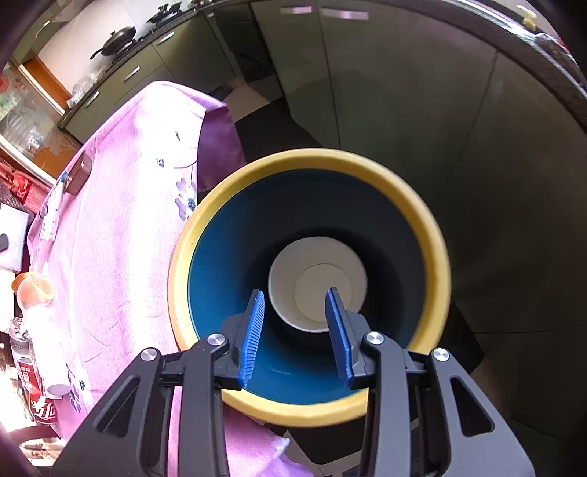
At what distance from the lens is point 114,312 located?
136mm

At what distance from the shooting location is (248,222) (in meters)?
0.243

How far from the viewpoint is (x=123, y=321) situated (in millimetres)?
130

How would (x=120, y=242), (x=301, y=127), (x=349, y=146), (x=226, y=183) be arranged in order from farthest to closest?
(x=301, y=127)
(x=349, y=146)
(x=226, y=183)
(x=120, y=242)

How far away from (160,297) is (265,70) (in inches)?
43.34

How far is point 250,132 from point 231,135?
2.435ft

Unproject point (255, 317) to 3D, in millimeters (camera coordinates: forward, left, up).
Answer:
(97, 16, -33)

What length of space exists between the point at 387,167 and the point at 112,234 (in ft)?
2.053

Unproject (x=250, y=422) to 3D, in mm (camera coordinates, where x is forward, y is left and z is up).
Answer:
(180, 43, -190)

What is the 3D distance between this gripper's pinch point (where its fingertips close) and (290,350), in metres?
0.160

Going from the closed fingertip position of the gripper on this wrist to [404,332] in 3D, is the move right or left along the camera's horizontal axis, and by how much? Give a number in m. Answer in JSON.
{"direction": "right", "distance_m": 0.089}

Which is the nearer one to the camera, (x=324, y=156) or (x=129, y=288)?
(x=129, y=288)

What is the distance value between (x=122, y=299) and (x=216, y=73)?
5.924 feet

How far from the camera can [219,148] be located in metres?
0.471

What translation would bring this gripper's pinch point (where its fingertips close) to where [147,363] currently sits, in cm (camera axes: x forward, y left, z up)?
(-7.0, 5.1, -0.6)

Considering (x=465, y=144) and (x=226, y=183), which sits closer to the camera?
(x=226, y=183)

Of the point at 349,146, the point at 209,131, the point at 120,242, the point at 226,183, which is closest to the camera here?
the point at 120,242

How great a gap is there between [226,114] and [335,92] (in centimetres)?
32.8

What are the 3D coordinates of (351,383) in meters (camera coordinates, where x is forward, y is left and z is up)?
(0.064, -0.020, -0.048)

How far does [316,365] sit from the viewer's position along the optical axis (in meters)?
0.226

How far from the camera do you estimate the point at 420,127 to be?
346 mm

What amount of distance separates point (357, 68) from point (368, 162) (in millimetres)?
384

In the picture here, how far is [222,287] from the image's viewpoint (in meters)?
0.240

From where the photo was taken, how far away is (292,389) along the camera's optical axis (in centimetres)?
17.0

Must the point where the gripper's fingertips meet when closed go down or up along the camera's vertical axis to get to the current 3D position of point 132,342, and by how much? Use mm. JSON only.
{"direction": "down", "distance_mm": 36}

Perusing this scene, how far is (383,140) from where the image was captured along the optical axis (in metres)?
0.501

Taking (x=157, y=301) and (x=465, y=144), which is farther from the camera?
(x=465, y=144)
